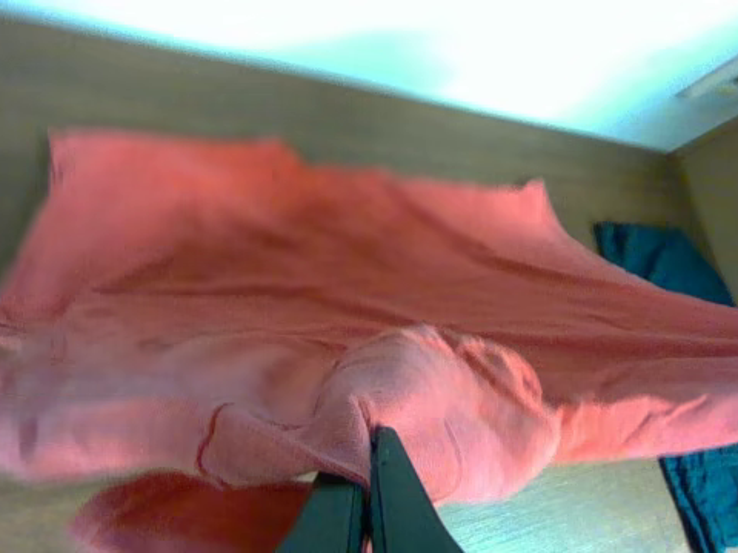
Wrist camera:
Prompt: I'd like the distance from the camera to pixel (x=348, y=223).
Response: 53.0 cm

Prompt: Which has the larger depth value, pixel (x=704, y=112) or pixel (x=388, y=42)?
Response: pixel (x=704, y=112)

Prompt: Has pixel (x=422, y=235) got more than 74 cm of space between it and the camera? (yes/no)
Response: no

